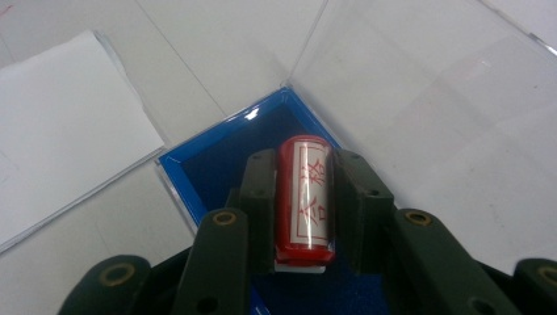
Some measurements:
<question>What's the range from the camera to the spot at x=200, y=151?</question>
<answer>It's 14.9 cm away.</answer>
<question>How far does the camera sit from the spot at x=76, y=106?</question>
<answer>Maybe 17.3 cm.</answer>
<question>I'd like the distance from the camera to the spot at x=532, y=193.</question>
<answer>Looks like 16.2 cm.</answer>
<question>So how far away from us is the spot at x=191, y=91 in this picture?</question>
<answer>Roughly 18.4 cm from the viewpoint.</answer>
